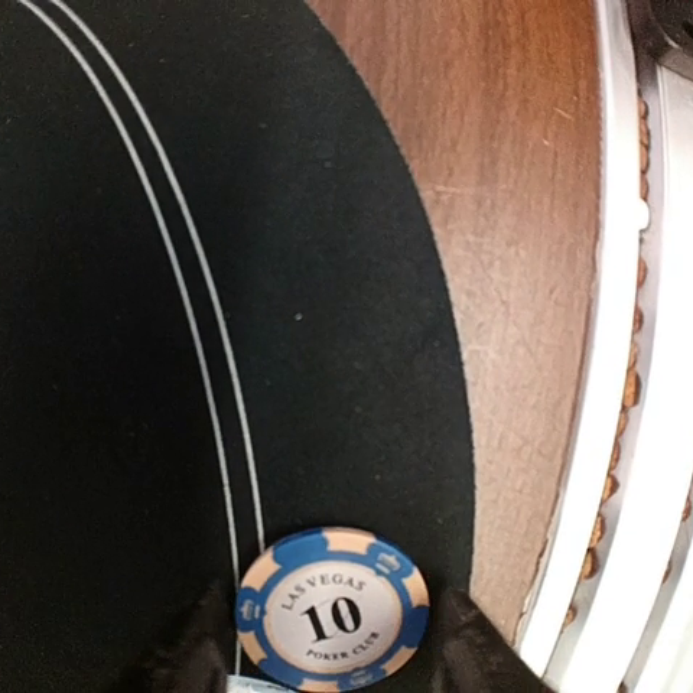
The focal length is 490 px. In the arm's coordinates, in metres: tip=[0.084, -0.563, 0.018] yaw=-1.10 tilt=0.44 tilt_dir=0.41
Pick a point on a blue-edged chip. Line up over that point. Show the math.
Blue-edged chip: at (334, 599)
Going straight down, the gripper lands at: (330, 612)
Gap right in the picture ≈ 0.001 m
Gap up in the picture ≈ 0.006 m
Picture right, in the arm's axes = (cos(yaw), sin(yaw)) = (cos(-1.10), sin(-1.10)) = (0.454, -0.891)
Picture up, in the arm's axes = (-sin(yaw), cos(yaw)) = (0.891, 0.454)
Move = gap right × picture right + gap up × picture up = 0.001 × (0.454, -0.891) + 0.006 × (0.891, 0.454) = (0.006, 0.002) m
Target = tip + move = (0.084, -0.563) + (0.006, 0.002) = (0.090, -0.561) m
Length of the move = √(0.006² + 0.002²) = 0.006 m
Lined up before moving (within 0.02 m)? 0.006 < 0.02, so yes
